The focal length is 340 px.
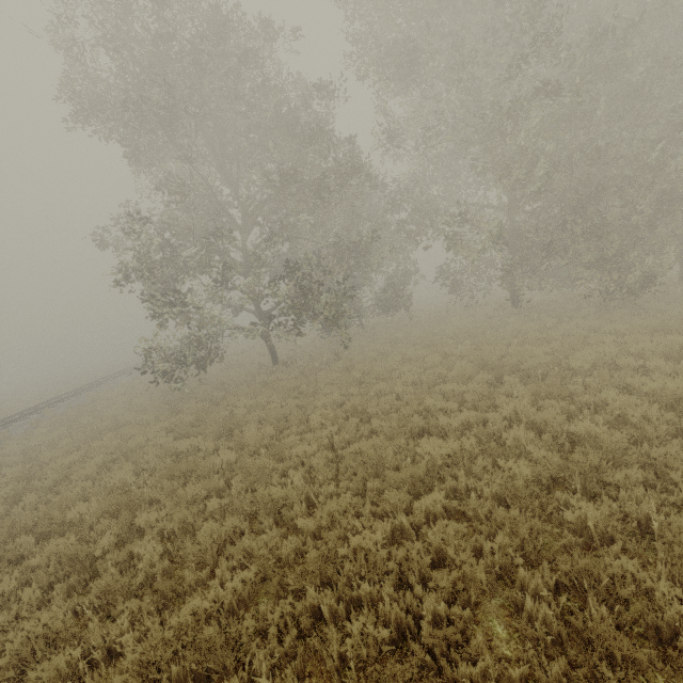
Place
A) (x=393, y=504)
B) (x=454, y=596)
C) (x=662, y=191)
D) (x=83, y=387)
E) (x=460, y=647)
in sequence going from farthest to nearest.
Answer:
(x=83, y=387) > (x=662, y=191) > (x=393, y=504) > (x=454, y=596) > (x=460, y=647)

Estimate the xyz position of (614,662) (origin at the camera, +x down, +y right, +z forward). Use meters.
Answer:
(2.71, 2.30, 2.88)

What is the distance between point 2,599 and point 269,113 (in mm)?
15815

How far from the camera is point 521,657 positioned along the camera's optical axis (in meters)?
3.34

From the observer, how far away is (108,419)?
15719 millimetres

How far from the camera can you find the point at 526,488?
16.7 ft

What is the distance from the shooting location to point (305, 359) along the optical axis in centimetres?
1908

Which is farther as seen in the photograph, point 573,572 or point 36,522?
point 36,522

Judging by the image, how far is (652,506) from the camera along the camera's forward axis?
13.1 ft

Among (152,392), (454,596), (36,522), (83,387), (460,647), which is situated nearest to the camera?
(460,647)

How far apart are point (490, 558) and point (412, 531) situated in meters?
1.15

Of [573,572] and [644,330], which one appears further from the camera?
[644,330]

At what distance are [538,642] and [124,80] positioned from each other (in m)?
20.7

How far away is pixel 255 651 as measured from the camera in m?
3.68

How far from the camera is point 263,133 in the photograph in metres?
16.4

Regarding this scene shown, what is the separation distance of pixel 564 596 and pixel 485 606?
0.86 metres

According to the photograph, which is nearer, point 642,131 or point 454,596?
point 454,596

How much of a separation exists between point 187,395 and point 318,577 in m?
14.2

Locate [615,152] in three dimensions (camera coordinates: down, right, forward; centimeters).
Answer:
(-738, 1066, 1330)

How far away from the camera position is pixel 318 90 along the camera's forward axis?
1459 centimetres

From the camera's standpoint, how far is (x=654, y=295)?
1506 centimetres

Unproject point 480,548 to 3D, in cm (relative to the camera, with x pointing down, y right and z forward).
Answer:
(275, 185, 455)
